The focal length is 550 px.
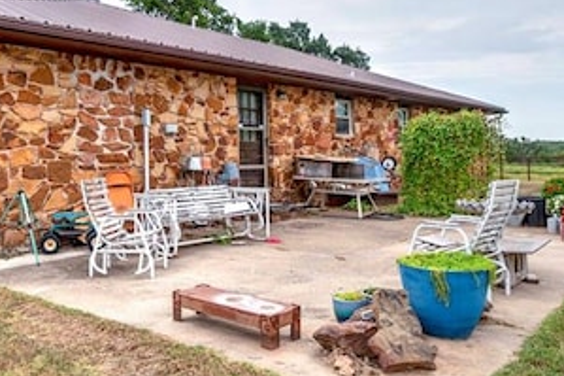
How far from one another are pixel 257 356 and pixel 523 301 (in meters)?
2.43

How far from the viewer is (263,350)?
3388 mm

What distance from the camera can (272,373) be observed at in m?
3.04

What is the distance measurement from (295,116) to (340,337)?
770 centimetres

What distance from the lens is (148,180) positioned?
7538mm

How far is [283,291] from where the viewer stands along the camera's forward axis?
15.5 feet

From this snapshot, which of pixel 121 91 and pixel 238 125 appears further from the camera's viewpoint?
pixel 238 125

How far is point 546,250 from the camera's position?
7111 millimetres

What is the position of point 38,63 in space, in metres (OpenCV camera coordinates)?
(-2.92, -1.49, 6.11)

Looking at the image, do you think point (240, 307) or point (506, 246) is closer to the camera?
point (240, 307)

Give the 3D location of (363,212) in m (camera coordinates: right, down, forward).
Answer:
(1.39, 0.38, 10.46)

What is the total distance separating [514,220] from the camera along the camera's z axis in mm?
9117

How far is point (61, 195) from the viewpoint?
6486 mm

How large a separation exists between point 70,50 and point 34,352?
4.31 metres

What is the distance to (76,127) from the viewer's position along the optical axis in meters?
6.61

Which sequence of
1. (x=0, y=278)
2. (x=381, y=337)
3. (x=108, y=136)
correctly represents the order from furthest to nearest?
(x=108, y=136)
(x=0, y=278)
(x=381, y=337)

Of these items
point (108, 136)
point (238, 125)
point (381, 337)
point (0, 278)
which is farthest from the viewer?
point (238, 125)

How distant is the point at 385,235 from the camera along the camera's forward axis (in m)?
7.97

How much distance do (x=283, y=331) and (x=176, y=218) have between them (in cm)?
270

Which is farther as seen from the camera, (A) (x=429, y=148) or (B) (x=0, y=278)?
(A) (x=429, y=148)

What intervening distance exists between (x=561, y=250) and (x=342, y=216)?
366cm

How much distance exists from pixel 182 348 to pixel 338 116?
9.27 metres

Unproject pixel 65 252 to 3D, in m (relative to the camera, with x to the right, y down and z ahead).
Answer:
(-2.56, 0.75, 6.28)
